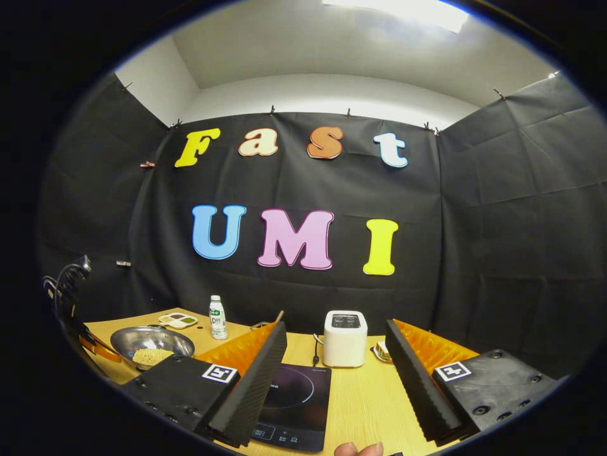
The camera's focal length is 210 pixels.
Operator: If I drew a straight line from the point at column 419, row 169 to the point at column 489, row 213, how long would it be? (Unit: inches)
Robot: 20.0 inches.
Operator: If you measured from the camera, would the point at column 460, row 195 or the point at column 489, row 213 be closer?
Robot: The point at column 489, row 213.
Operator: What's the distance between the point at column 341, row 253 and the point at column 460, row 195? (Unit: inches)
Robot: 29.3 inches.
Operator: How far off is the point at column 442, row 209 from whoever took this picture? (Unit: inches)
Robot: 37.5 inches.
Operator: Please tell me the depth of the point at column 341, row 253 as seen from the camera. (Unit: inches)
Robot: 38.0 inches.
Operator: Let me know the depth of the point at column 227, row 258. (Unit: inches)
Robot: 39.2 inches.
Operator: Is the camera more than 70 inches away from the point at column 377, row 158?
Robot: No.
